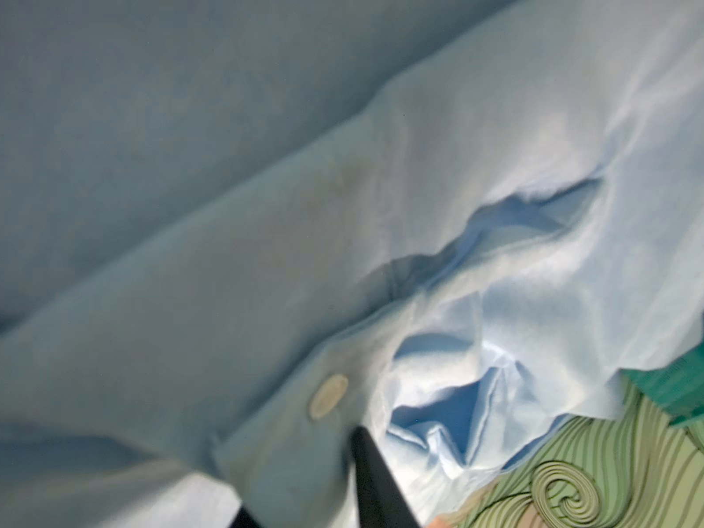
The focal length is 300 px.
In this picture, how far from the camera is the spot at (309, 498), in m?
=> It's about 0.073 metres away.
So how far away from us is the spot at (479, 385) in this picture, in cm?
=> The spot at (479, 385) sits about 15.5 centimetres away.
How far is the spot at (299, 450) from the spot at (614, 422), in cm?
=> Just about 78.1 centimetres.
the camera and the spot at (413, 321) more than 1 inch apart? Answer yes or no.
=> yes
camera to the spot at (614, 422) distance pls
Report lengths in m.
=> It's 0.615 metres away.
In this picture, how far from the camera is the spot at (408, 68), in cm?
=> Roughly 5.8 centimetres.
